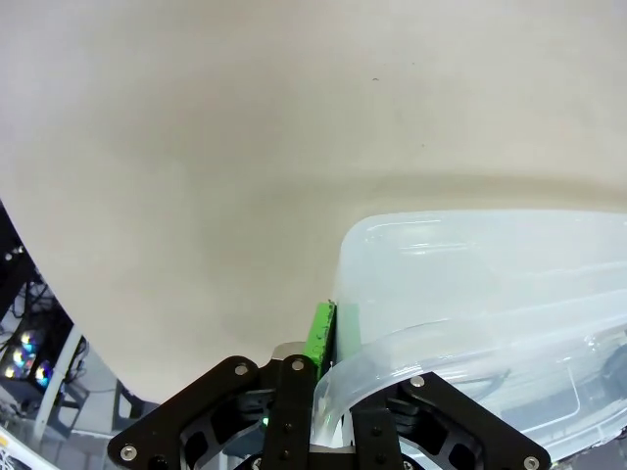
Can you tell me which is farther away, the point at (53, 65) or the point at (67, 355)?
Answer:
The point at (67, 355), it's more distant.
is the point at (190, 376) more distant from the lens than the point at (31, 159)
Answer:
Yes
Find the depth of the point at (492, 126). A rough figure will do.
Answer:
Close to 15 cm.
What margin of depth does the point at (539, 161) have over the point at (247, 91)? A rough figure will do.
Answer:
By about 2 cm.
